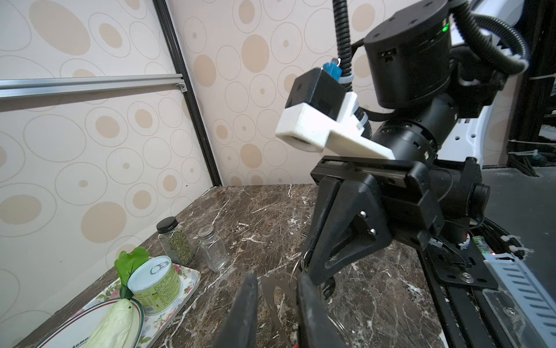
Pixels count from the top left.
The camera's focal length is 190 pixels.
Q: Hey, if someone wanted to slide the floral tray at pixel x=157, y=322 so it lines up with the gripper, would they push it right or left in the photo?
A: Right.
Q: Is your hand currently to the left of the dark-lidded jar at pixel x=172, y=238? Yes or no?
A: No.
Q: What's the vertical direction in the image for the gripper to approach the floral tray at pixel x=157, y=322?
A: Down.
